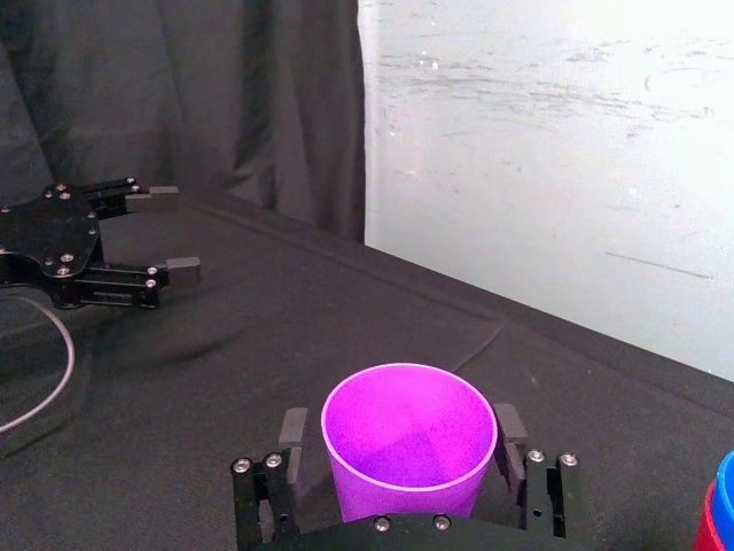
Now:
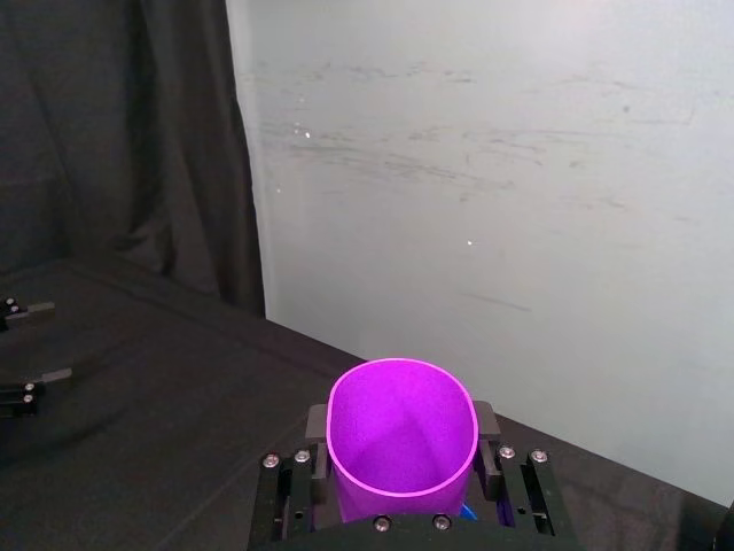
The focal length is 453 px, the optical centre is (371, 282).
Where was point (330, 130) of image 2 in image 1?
[465, 57]
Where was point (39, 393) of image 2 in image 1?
[162, 282]
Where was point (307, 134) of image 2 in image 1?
[435, 65]
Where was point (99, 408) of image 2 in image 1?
[213, 327]
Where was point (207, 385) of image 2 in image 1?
[335, 315]
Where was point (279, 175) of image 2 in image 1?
[395, 115]
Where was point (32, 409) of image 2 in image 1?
[153, 300]
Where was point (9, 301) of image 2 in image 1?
[130, 180]
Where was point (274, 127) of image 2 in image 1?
[396, 59]
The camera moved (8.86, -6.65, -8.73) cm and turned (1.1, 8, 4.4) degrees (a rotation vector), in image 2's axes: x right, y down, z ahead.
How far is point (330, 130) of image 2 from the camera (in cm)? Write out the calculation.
In image 1: (465, 57)
Lens distortion: small
Without the rotation = (465, 57) rotated by (-1.1, -8, -4.4) degrees = (383, 67)
Shift in y = 67 − 130 = -63 px
Pixels from centre = 67 − 282 = -215 px
Depth = (focal length × move down − pixels from centre × move ahead) / shift = (453 × (-6.65) − (-215) × (-8.73)) / (-63) = (-3012.45 − 1876.95) / (-63) = -4889.4 / (-63) = 77.6 cm
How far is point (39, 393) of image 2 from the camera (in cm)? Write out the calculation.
In image 1: (162, 282)
Lens distortion: small
Without the rotation = (162, 282) rotated by (-1.1, -8, -4.4) degrees = (80, 311)
Shift in y = 311 − 393 = -82 px
Pixels from centre = 311 − 282 = 29 px
Depth = (focal length × move down − pixels from centre × move ahead) / shift = (453 × (-6.65) − 29 × (-8.73)) / (-82) = (-3012.45 − (-253.17)) / (-82) = -2759.28 / (-82) = 33.6 cm
